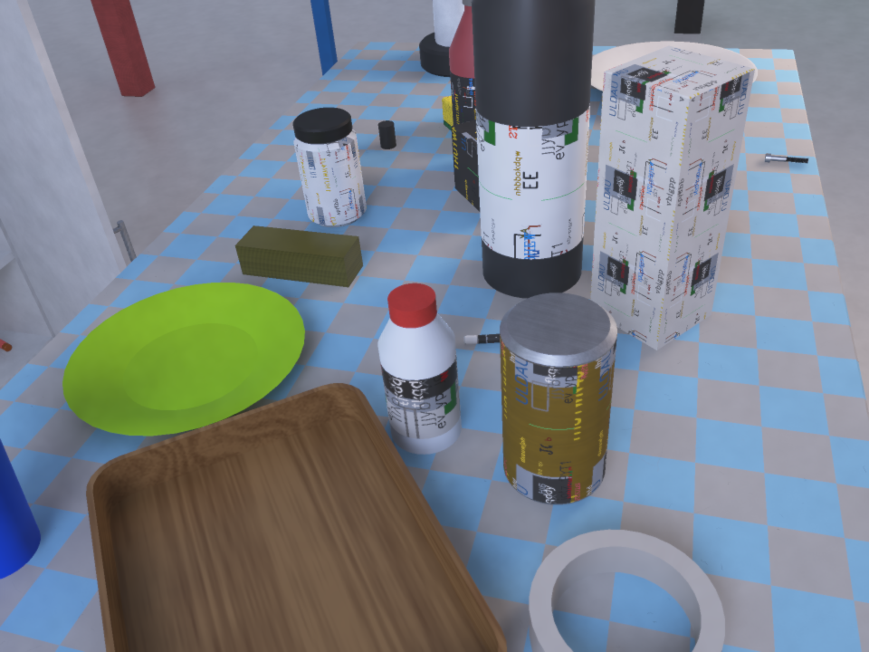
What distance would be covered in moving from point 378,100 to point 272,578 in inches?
28.88

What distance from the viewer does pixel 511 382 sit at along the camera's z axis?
0.448 metres

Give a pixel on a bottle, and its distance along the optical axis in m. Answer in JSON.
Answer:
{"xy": [419, 372], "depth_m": 0.492}

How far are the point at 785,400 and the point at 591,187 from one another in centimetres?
33.8

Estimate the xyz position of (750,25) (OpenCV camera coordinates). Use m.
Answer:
(1.459, -1.384, 3.627)

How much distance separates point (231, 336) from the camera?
2.139ft

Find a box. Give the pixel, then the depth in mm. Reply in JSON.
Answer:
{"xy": [665, 188], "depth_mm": 527}

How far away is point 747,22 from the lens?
12.039ft

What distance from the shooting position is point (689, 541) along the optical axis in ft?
1.529

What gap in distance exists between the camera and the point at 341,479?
521 mm

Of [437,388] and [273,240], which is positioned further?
[273,240]

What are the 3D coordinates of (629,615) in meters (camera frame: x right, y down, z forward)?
(0.107, 0.159, 0.432)

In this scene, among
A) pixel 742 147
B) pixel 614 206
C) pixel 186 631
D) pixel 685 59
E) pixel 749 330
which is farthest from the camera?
pixel 742 147

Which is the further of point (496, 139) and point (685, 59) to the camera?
point (496, 139)

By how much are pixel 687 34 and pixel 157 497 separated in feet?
11.972

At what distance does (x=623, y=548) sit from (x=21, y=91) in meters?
1.130

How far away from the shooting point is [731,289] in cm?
66.0

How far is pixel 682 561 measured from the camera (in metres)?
0.428

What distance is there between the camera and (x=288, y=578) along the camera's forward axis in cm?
46.3
